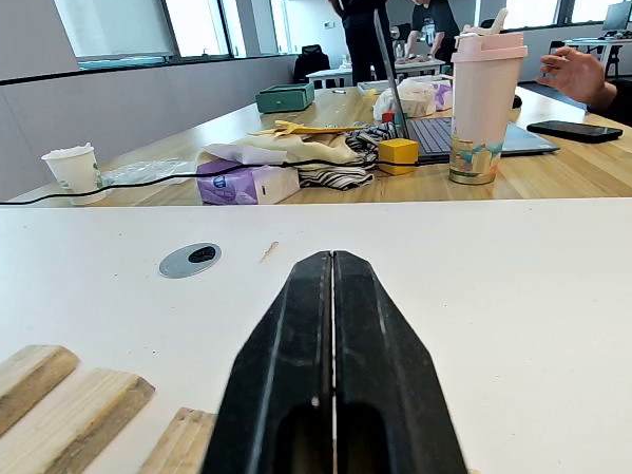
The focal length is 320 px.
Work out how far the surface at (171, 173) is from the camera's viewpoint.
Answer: 646 millimeters or so.
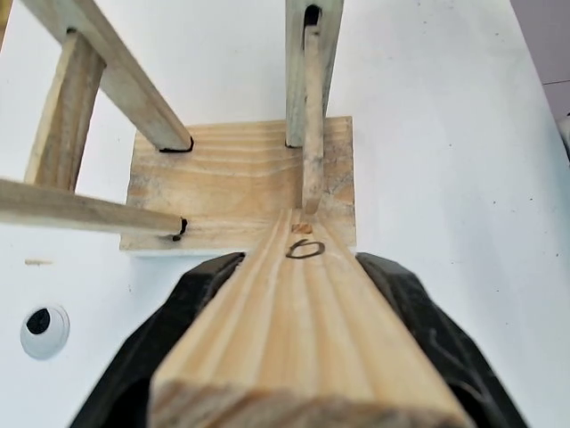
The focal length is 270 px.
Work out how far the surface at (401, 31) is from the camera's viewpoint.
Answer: 313 millimeters or so.
